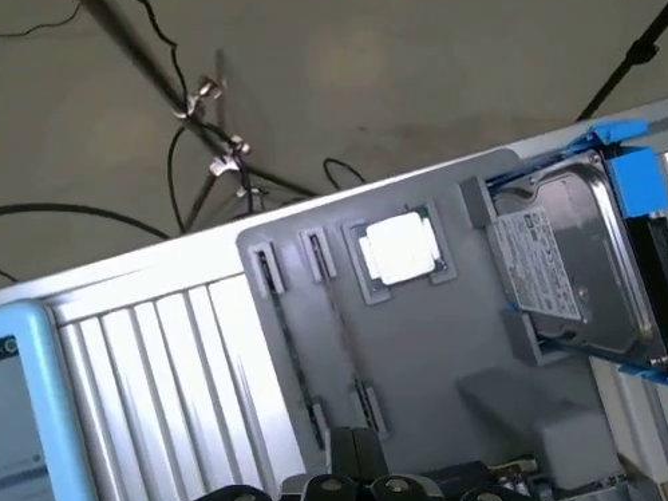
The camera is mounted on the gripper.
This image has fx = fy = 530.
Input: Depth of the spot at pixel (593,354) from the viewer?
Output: 28.4 cm
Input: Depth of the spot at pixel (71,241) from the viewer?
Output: 117.3 cm
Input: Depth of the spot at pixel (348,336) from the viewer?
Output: 36.3 cm
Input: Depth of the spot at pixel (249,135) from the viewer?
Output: 121.4 cm
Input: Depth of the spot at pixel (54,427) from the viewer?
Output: 32.6 cm
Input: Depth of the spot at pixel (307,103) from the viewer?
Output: 123.0 cm
